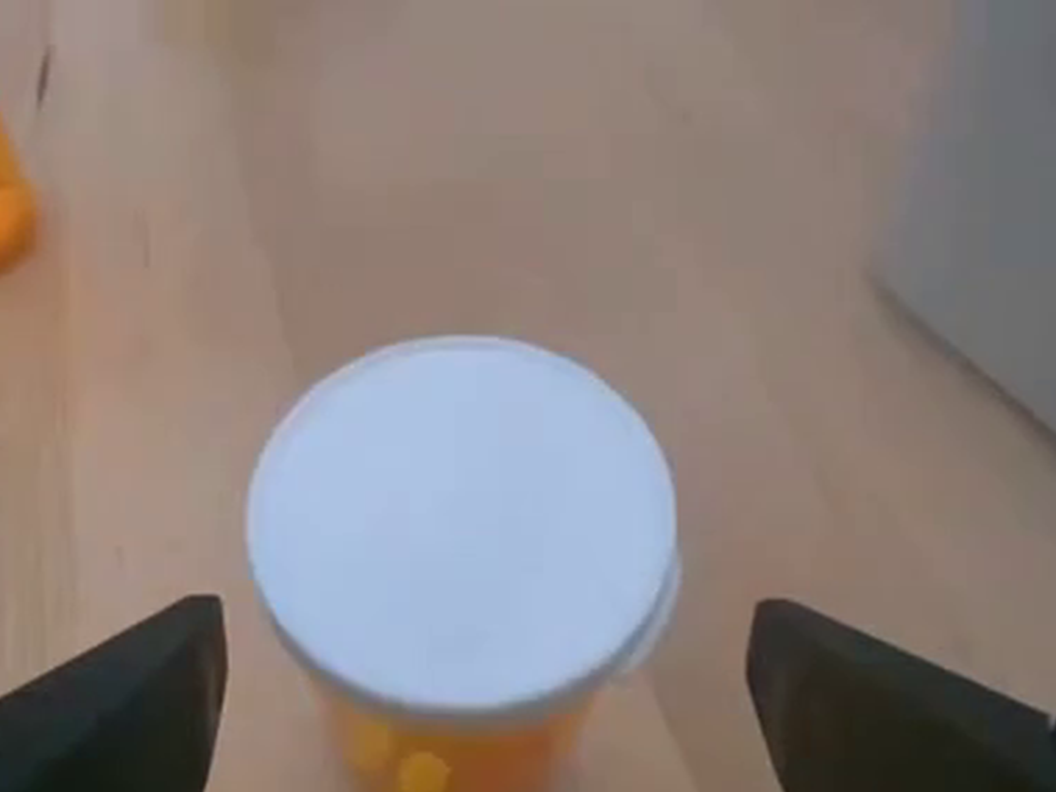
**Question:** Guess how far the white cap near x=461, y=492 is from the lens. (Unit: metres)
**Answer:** about 0.096 m

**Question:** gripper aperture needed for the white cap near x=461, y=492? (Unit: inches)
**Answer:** about 1.7 in

